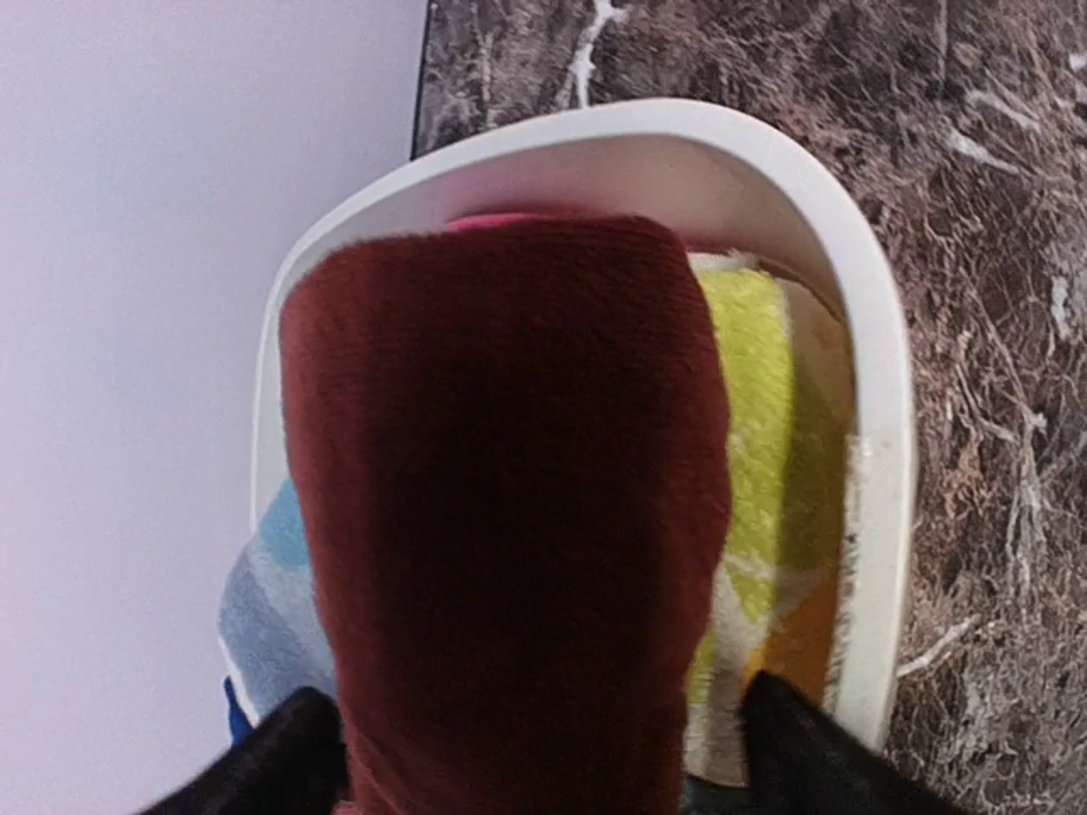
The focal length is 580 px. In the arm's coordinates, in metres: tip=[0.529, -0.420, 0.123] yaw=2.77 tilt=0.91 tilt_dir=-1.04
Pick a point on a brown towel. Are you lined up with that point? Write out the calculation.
Brown towel: pixel (506, 408)
Going straight down, the gripper lands at: (543, 718)
Gap right in the picture ≈ 0.015 m (measured parallel to the ground, though from here the point appears left of the landing spot)
Gap up in the picture ≈ 0.052 m
Picture right, in the arm's axes = (cos(yaw), sin(yaw)) = (cos(2.77), sin(2.77)) = (-0.932, 0.363)
Picture up, in the arm's axes = (-sin(yaw), cos(yaw)) = (-0.363, -0.932)
Move = gap right × picture right + gap up × picture up = 0.015 × (-0.932, 0.363) + 0.052 × (-0.363, -0.932) = (-0.033, -0.043) m
New position = tip + move = (0.529, -0.420) + (-0.033, -0.043) = (0.496, -0.463) m
Distance to move = √((-0.033)² + (-0.043)²) = 0.054 m
Lined up (within 0.02 m)? 0.054 ≥ 0.02, so no
